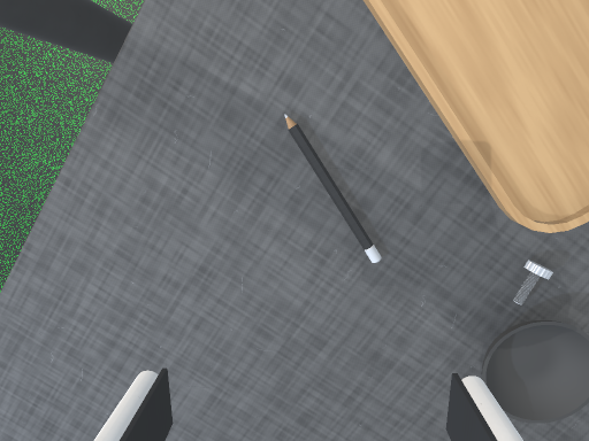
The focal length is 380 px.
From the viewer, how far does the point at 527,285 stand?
310 millimetres

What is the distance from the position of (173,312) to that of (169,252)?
0.06 m

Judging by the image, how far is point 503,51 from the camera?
0.28m

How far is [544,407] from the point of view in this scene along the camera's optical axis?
0.33 m

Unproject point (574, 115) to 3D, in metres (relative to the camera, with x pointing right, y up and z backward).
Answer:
(0.209, 0.079, -0.287)

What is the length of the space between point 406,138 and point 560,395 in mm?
255

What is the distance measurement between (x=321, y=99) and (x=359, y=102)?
3.0 cm

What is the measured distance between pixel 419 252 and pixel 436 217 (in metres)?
0.03

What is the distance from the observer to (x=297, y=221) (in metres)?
0.32

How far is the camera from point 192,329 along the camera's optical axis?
35.5 centimetres

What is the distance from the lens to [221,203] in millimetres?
326

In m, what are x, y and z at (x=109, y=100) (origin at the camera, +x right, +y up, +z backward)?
(-0.150, 0.098, -0.313)

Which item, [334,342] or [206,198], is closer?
[206,198]

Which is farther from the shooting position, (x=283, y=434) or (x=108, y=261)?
(x=283, y=434)

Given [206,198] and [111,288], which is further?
[111,288]

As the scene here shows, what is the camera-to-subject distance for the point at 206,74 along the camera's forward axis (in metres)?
0.30

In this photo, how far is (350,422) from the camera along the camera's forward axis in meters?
0.36
